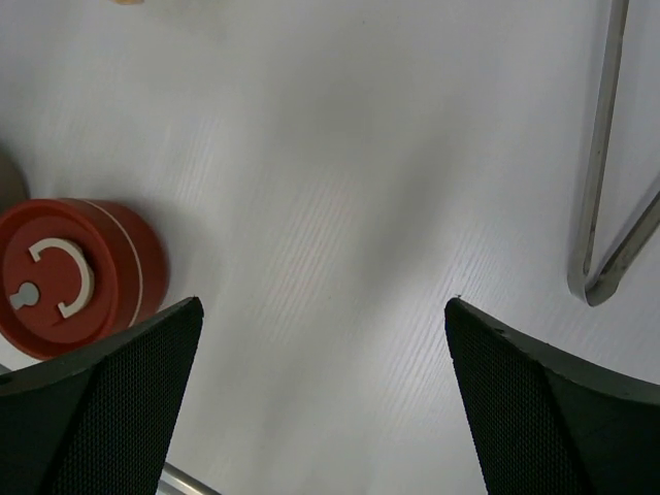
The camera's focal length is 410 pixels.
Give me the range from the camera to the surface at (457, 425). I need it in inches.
11.6 in

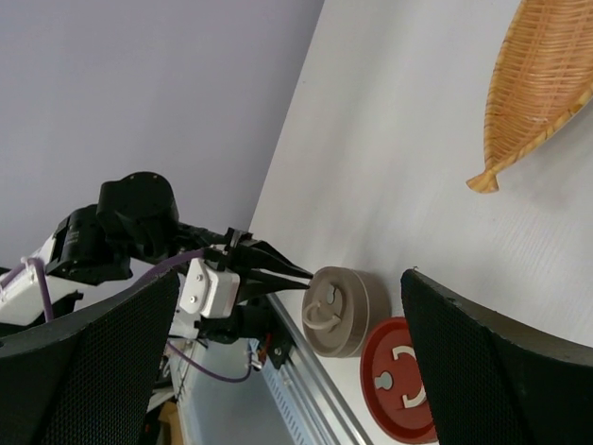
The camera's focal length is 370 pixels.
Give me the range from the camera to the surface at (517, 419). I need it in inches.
2.8 in

